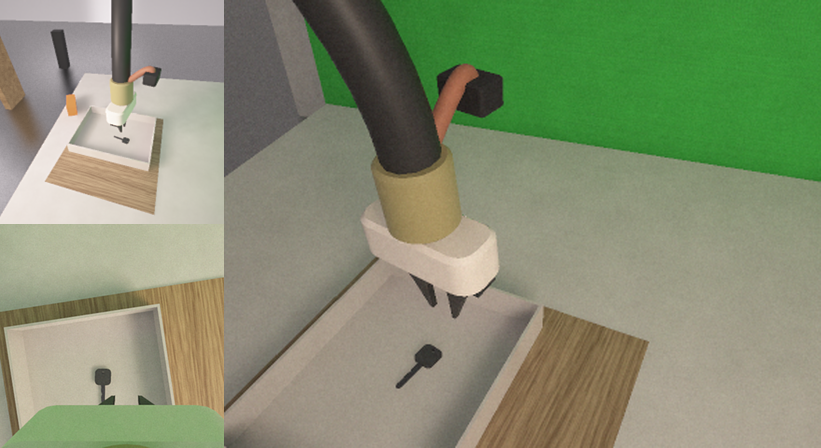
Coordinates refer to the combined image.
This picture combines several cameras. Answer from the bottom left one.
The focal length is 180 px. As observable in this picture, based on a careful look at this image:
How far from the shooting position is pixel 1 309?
0.866ft

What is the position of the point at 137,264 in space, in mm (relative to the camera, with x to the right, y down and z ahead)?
(36, -102, 252)

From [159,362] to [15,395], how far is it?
0.19 m

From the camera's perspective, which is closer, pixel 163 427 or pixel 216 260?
pixel 163 427

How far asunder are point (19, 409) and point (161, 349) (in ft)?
0.62

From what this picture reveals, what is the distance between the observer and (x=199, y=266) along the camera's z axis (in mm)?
246

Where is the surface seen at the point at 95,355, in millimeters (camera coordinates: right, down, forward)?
(-22, 26, 251)

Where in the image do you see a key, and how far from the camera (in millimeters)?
(102, 380), 247 millimeters

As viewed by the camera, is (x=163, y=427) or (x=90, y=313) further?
(x=90, y=313)

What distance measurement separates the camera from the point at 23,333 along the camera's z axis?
10.12 inches

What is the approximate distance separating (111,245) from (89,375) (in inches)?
7.33

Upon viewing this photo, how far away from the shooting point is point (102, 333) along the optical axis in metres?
0.25

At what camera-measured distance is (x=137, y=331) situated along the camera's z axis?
0.25 meters

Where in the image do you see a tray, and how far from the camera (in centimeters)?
(85, 348), 25.2 centimeters

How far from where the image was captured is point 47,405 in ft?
0.84

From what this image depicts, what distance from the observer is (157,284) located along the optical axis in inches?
9.84

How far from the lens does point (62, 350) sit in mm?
254

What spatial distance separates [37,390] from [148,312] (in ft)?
0.62
